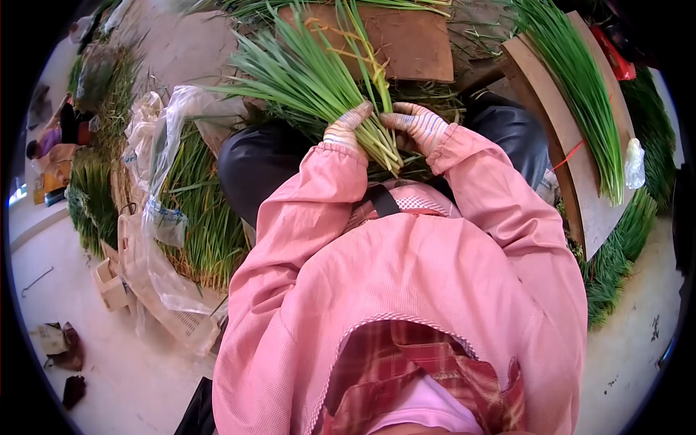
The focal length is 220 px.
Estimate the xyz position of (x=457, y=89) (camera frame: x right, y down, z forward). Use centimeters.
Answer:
(35.3, -43.5, 58.1)

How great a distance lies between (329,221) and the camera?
0.308 m

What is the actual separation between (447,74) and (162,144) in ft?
2.497

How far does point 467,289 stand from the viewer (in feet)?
0.562

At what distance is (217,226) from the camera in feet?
1.709

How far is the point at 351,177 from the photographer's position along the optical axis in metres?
0.303

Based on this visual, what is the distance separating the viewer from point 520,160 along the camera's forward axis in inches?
10.69

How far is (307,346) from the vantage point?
0.149 m

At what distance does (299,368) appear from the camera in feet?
0.453

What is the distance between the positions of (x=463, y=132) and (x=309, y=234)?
25.6cm

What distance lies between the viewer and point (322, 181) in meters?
0.300

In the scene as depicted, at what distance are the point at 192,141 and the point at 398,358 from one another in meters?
0.660

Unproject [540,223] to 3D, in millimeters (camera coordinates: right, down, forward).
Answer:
(229, 3, 197)

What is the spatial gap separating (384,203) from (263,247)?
7.20 inches

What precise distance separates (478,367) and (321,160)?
11.31 inches

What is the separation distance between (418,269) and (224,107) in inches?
23.58

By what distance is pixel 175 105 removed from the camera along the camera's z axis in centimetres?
36.8

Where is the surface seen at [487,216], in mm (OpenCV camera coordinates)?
(188, -5, 265)
